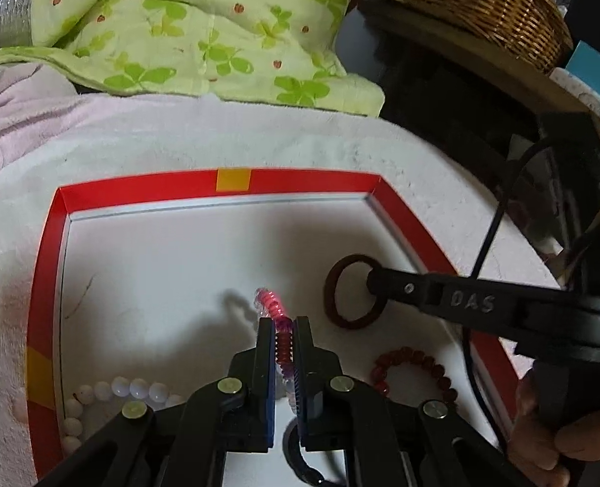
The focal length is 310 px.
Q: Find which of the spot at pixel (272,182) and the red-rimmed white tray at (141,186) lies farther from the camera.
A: It's the spot at pixel (272,182).
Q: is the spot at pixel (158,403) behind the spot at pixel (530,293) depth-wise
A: yes
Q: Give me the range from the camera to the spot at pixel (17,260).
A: Around 136 millimetres.
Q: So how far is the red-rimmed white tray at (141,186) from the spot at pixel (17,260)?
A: Straight line: 105 millimetres.
